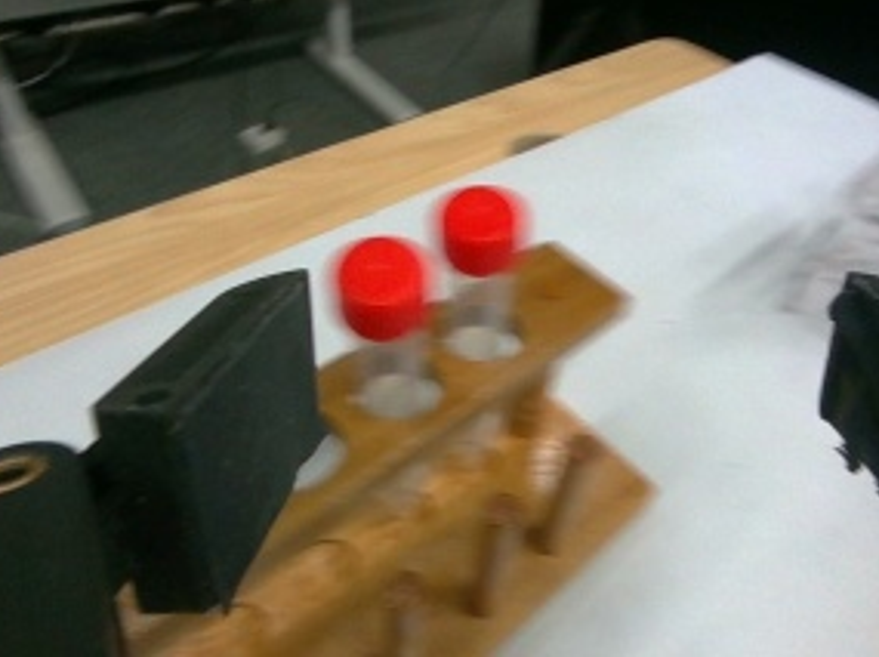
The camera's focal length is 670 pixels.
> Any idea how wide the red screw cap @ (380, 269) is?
Approx. 0.017 m
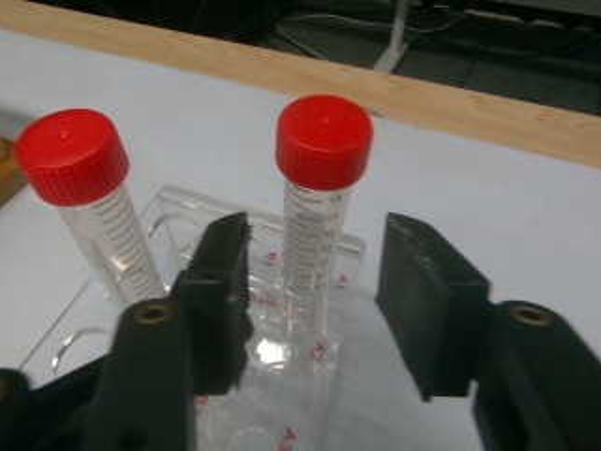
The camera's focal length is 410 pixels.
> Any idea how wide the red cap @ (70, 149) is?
Approx. 0.020 m
